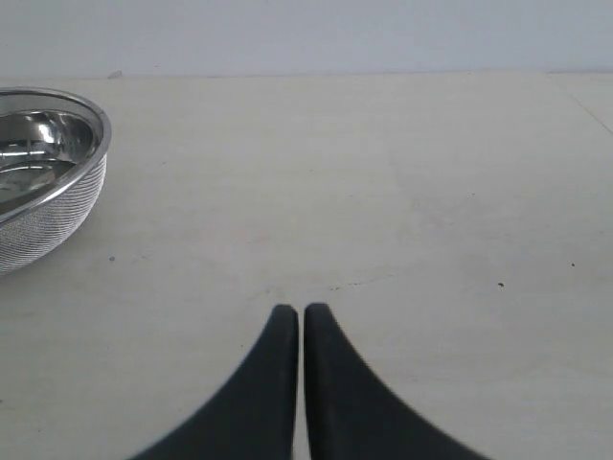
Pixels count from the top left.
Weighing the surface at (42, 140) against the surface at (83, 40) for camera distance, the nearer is the surface at (42, 140).
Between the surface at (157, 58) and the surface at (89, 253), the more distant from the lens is the surface at (157, 58).
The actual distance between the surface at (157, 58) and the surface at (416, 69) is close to 36.0 cm.
